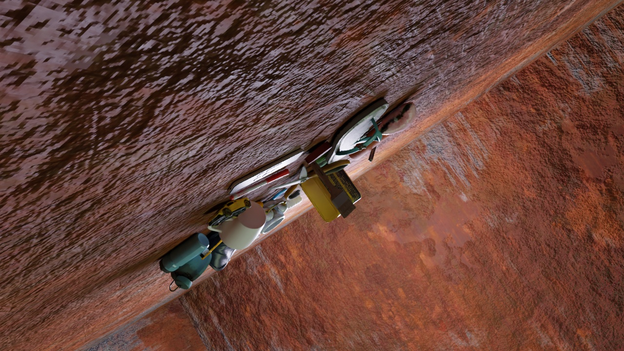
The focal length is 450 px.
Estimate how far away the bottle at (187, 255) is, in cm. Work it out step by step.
Edge pixels: (161, 269), (206, 237)
Physical span across the view ≈ 12.2 cm
Span in pixels = √((206 - 161)² + (269 - 237)²) = 55 px
Depth = focal length · physical span / span in pixels = 450 · 12.2 / 55 = 99.8 cm
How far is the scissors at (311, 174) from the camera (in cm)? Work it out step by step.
Edge pixels: (270, 198), (349, 161)
Physical span across the view ≈ 20.9 cm
Span in pixels = √((349 - 270)² + (198 - 161)²) = 87 px
Depth = focal length · physical span / span in pixels = 450 · 20.9 / 87 = 108.1 cm
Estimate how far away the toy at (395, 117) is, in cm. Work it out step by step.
Edge pixels: (379, 131), (415, 107)
Physical span across the view ≈ 10.0 cm
Span in pixels = √((415 - 379)² + (131 - 107)²) = 43 px
Depth = focal length · physical span / span in pixels = 450 · 10.0 / 43 = 104.7 cm
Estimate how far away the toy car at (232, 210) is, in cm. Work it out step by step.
Edge pixels: (208, 223), (251, 202)
Physical span across the view ≈ 9.0 cm
Span in pixels = √((251 - 208)² + (223 - 202)²) = 48 px
Depth = focal length · physical span / span in pixels = 450 · 9.0 / 48 = 84.4 cm
